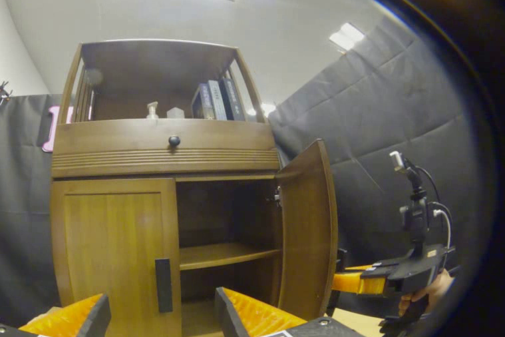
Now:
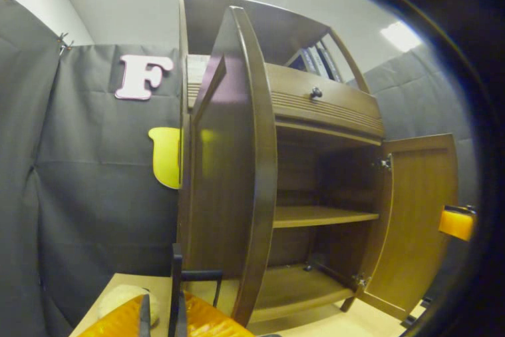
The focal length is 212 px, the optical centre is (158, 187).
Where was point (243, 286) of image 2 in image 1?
on the gripper
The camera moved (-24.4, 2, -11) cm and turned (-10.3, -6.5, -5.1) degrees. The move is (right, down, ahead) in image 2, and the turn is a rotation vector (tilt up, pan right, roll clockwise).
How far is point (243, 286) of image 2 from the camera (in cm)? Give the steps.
In image 1: it moves with the camera, so can't triangulate
Depth: about 10.6 cm
